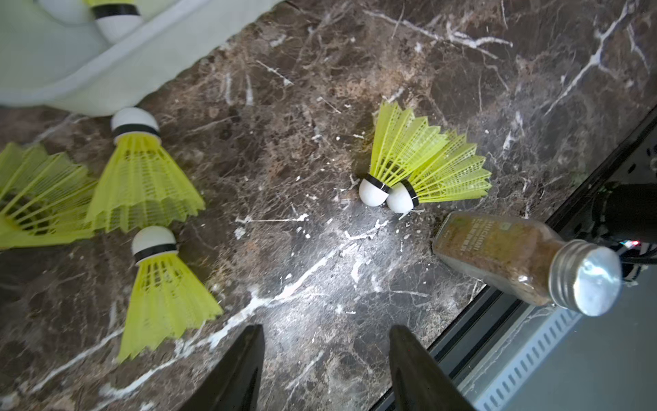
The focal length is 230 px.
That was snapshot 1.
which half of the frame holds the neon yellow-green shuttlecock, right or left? Left
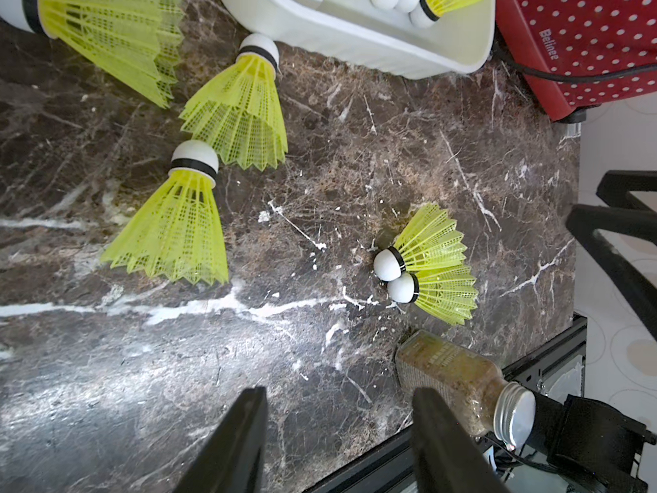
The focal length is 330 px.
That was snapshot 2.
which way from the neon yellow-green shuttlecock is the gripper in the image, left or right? Right
